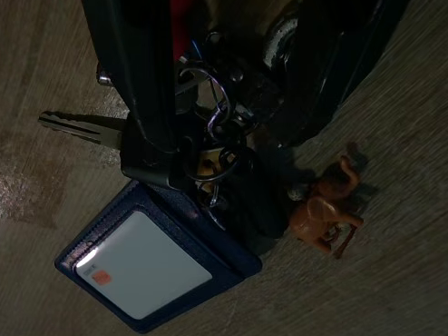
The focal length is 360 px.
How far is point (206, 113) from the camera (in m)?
0.138
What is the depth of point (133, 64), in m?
0.071
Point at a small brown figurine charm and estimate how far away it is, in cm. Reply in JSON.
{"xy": [316, 217], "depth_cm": 13.7}
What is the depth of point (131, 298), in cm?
19.8
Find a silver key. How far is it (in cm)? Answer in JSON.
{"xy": [101, 130], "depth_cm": 14.6}
